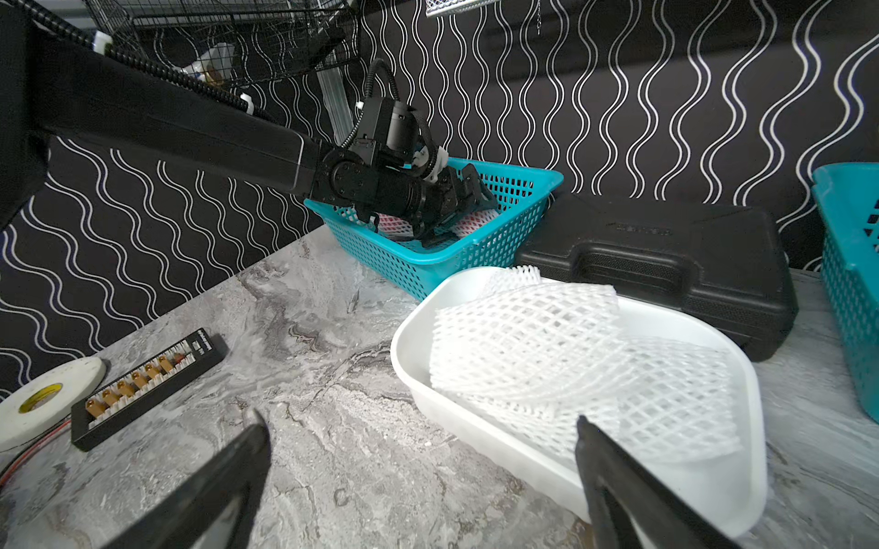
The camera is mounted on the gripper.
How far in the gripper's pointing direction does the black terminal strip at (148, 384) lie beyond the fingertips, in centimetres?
About 19.3 centimetres along the axis.
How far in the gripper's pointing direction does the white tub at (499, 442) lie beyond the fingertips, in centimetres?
About 6.8 centimetres along the axis.
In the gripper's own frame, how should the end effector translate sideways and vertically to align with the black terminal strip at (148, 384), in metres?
It's 0.319 metres left and 0.180 metres down in the gripper's frame.
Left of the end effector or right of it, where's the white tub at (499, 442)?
Right, no doubt.
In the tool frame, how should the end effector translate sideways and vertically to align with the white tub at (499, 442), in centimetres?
In the end effector's frame, pointing the fingers straight at the white tub at (499, 442) calls for a shift of 4.6 centimetres right and 9.3 centimetres down.
